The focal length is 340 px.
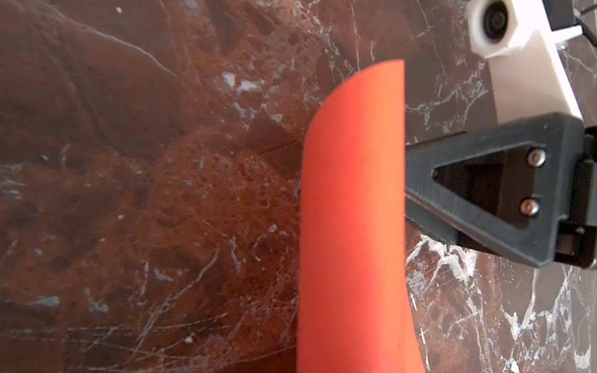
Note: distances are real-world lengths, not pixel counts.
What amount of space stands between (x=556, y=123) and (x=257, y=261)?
14.2 centimetres

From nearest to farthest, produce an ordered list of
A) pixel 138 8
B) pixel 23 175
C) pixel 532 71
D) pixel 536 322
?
pixel 23 175 → pixel 138 8 → pixel 532 71 → pixel 536 322

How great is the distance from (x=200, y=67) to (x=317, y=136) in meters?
0.10

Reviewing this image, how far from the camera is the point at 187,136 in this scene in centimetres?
14.5

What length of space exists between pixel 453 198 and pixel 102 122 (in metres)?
0.14

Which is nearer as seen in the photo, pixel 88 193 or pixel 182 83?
pixel 88 193

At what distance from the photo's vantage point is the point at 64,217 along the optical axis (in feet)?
0.40

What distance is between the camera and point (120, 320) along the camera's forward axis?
0.12m

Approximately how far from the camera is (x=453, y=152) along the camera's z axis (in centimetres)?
13.6

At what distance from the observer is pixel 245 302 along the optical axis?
0.15 m

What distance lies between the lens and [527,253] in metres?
0.13

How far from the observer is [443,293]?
22.1 cm

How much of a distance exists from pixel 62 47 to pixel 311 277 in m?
0.12

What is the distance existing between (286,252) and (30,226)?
9.0 cm

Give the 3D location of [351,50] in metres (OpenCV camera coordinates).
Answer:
(0.032, -0.073, 0.198)

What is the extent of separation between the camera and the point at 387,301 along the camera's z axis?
63 millimetres

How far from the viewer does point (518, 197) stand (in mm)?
138

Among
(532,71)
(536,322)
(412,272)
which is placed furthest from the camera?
(536,322)

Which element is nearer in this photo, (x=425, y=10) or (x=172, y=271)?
(x=172, y=271)

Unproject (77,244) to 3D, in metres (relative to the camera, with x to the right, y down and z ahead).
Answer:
(-0.071, 0.018, 0.122)

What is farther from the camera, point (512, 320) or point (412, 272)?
point (512, 320)

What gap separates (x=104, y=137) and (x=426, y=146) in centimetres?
12.0

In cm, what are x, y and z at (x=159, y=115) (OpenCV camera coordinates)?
(-5.1, -2.5, 14.1)
